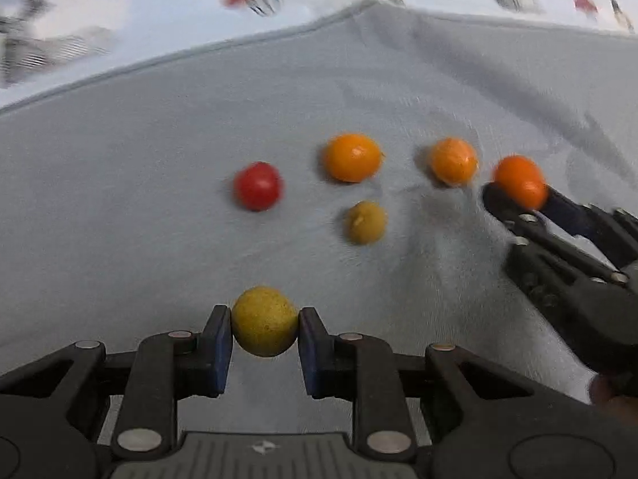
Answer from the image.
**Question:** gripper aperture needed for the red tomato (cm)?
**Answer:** Somewhere near 3.0 cm.

